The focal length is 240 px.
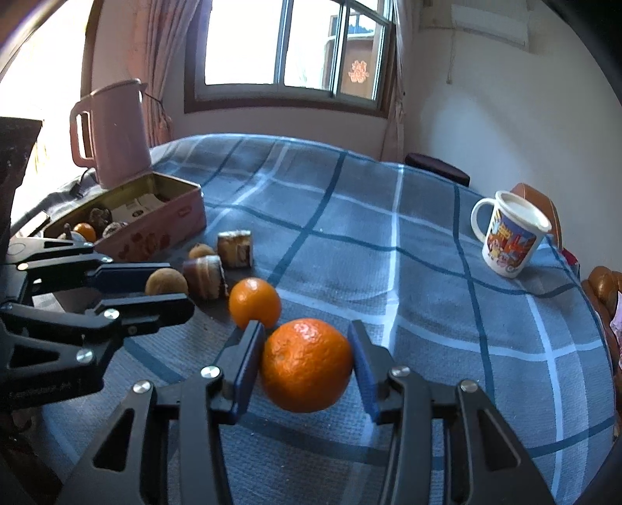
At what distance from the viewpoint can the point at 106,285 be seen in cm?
10.4

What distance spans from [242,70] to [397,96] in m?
1.547

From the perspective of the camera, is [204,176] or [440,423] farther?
[204,176]

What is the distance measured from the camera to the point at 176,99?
0.829 meters

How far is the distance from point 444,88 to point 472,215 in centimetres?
236.1

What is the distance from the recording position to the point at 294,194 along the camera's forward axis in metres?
0.335

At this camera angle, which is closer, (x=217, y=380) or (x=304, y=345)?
(x=217, y=380)

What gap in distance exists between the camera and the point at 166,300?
10.5 centimetres

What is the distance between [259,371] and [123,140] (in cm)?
50.9

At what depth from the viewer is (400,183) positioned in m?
0.344

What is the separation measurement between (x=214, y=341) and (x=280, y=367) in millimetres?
80

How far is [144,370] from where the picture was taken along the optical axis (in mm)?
123

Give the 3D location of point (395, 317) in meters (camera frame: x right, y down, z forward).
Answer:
(0.071, 0.040, 0.172)

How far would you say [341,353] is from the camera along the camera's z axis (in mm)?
96

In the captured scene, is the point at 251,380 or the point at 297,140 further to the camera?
the point at 297,140

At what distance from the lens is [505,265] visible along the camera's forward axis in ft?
0.778

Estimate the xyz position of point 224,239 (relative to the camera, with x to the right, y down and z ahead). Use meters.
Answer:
(-0.068, -0.022, 0.194)
